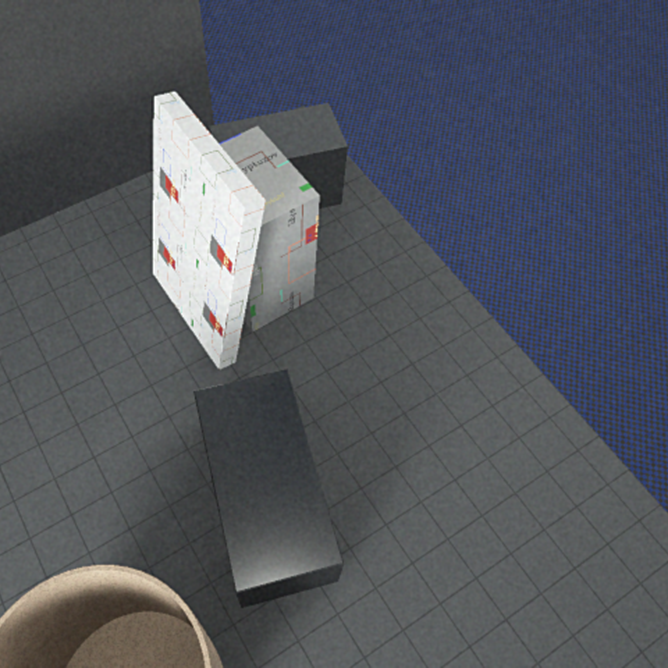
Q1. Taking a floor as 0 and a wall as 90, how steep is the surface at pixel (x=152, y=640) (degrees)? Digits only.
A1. 0

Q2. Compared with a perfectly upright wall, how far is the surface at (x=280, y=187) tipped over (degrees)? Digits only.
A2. 90

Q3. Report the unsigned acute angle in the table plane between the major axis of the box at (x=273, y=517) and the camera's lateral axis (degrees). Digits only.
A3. 74

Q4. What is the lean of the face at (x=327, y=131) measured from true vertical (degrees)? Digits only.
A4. 90

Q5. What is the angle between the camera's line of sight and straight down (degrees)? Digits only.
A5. 30

